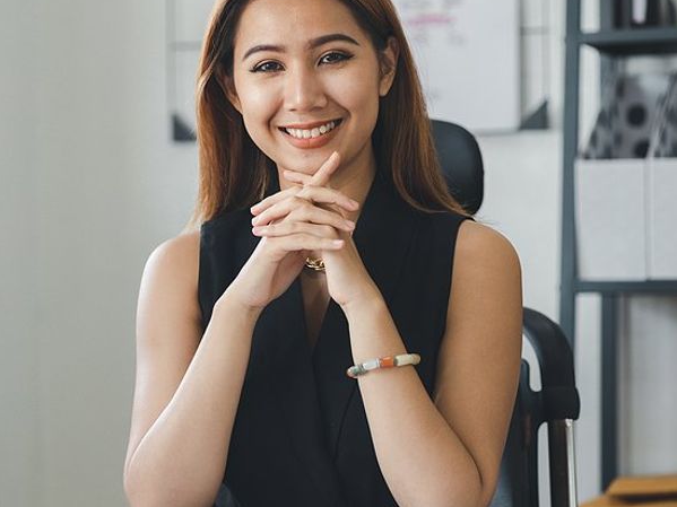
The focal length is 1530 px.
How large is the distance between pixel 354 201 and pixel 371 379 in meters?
0.22

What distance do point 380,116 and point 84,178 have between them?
1665 mm

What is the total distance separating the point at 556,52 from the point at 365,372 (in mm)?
1712

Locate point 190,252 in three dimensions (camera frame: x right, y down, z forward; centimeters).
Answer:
(-18, 0, 181)

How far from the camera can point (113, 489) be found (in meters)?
3.37

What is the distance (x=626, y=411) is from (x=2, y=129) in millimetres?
1423

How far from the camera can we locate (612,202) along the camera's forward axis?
9.16ft

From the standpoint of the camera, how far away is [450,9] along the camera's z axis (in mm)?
3176

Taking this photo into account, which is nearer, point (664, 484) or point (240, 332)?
point (240, 332)

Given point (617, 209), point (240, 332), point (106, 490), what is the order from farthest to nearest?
point (106, 490)
point (617, 209)
point (240, 332)

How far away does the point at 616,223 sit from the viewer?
2793 mm

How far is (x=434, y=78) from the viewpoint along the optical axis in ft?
10.4

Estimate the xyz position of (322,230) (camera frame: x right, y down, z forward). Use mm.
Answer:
(-17, -24, 1602)

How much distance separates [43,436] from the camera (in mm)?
3379

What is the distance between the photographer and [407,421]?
1544 mm

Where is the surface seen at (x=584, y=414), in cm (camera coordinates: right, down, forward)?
(49, 32, 310)

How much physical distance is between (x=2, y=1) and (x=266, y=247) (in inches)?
72.0

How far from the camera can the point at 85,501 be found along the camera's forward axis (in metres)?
3.37

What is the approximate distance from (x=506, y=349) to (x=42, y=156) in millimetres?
1935

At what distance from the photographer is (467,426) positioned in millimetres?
1626

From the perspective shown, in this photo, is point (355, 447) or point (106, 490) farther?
point (106, 490)

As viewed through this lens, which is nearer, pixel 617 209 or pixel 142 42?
pixel 617 209

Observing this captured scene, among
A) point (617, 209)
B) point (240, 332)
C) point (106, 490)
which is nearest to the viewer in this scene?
point (240, 332)
